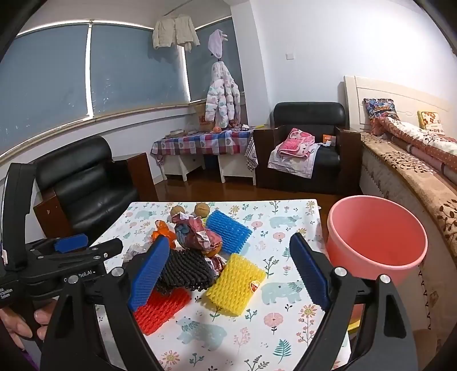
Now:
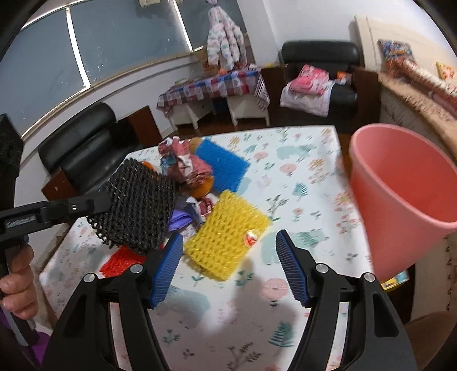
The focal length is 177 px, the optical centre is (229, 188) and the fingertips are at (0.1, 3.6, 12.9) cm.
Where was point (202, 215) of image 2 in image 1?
[215, 270]
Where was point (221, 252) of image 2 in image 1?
[234, 296]
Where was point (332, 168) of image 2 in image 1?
[312, 235]
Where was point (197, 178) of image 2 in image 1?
[213, 248]
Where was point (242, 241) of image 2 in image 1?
[248, 288]
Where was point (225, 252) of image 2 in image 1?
[236, 296]
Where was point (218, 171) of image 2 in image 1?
[225, 237]
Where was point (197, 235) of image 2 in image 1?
[215, 285]
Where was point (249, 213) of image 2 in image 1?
[252, 269]
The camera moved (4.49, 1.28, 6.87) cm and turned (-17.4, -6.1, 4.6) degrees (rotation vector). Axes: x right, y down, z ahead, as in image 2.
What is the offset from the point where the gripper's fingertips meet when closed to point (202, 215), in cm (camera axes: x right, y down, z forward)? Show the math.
In image 1: (215, 270)
Lens distortion: small
Without the rotation = (215, 270) rotated by (17.4, 6.1, -4.6) degrees = (238, 211)
Parallax in x = 238 - 202 = 36 px
Pixels from centre = 238 - 229 = 9 px
Depth = (focal length * move right - pixels from centre * move ahead) / parallax = (177 * 4.49 - 9 * 6.87) / 36 = (794.73 - 61.83) / 36 = 732.9 / 36 = 20.4 cm
Right of the camera = (x - centre x) * depth / focal length = (202 - 229) * 20.4 / 177 = -3.1 cm
Down from the camera = (y - centre y) * depth / focal length = (215 - 188) * 20.4 / 177 = 3.1 cm
From the fingertips = (right, down, depth) - fingertips = (-3.1, 3.1, 20.4) - (0.1, 3.6, 12.9) = (-3.2, -0.5, 7.5) cm
Between the fingers? no
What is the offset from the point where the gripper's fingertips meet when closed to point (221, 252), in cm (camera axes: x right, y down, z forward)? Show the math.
In image 1: (234, 296)
Lens distortion: too large to triangulate
Estimated depth: about 15.3 cm
Right of the camera: about -0.8 cm
Down from the camera: about 5.9 cm
From the fingertips = (right, down, depth) - fingertips = (-0.8, 5.9, 15.3) - (0.1, 3.6, 12.9) = (-0.9, 2.3, 2.4) cm
Between the fingers? no
